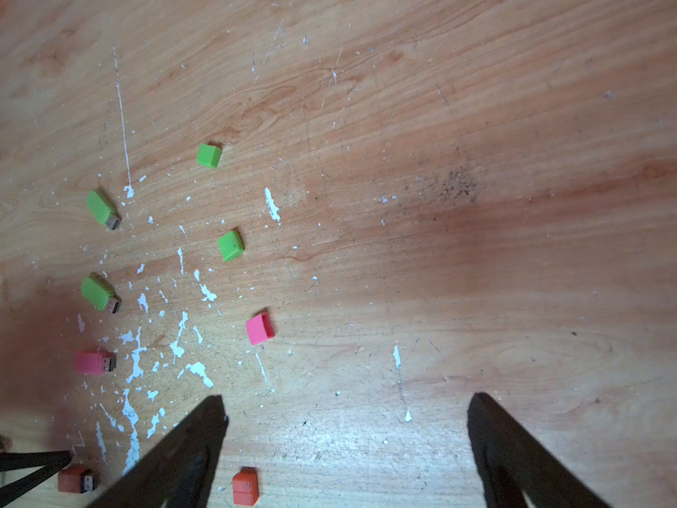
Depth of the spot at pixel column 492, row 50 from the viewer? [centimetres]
17.1 cm
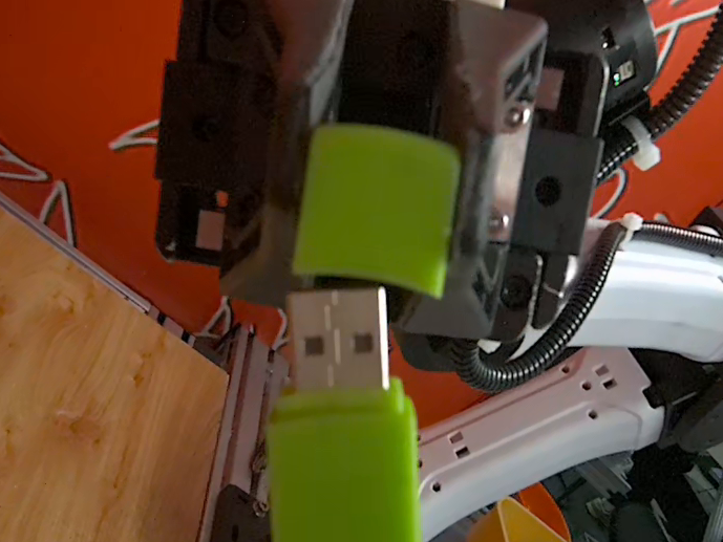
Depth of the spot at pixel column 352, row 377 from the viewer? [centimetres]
8.4 cm
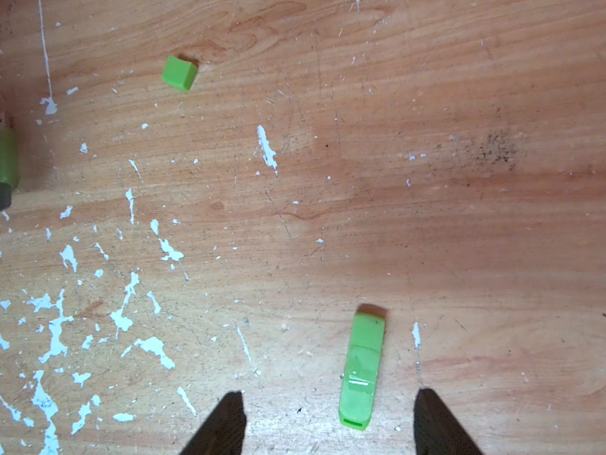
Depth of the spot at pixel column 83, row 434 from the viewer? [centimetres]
23.4 cm
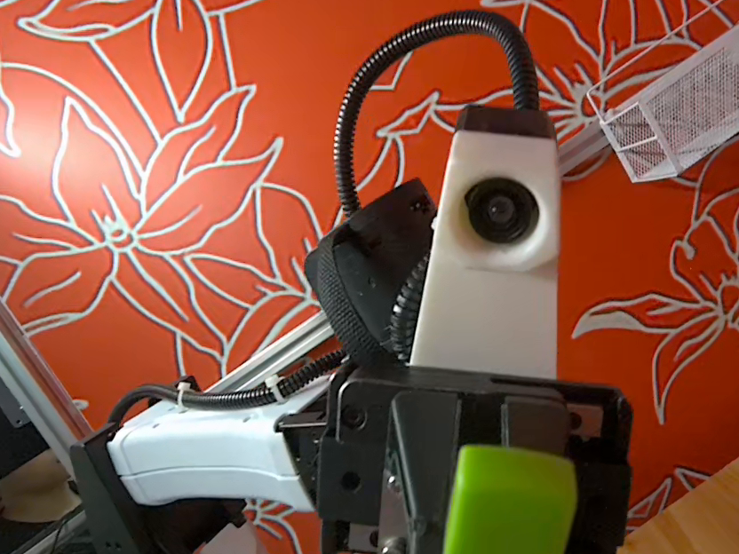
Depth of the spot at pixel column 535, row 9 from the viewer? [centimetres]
72.0 cm
